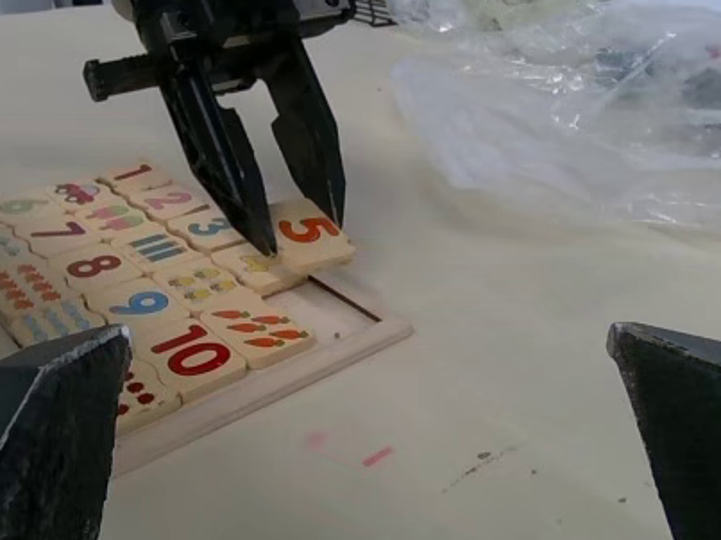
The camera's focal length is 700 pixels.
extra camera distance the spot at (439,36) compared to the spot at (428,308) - 42.7 centimeters.
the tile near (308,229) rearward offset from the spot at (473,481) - 6.0 centimeters.
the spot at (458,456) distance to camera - 20.8 centimeters.
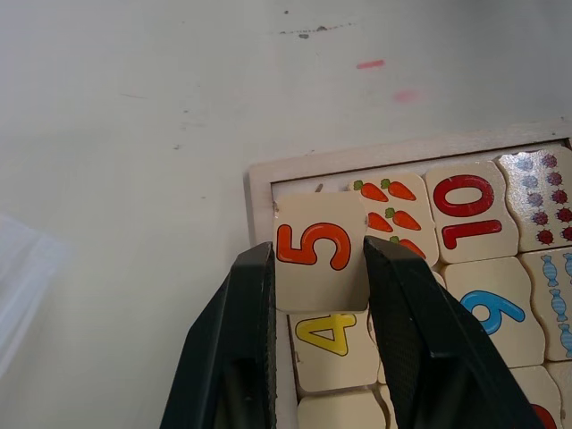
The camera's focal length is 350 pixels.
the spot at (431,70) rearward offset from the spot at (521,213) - 2.1 centimeters.
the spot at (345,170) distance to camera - 13.7 centimeters.
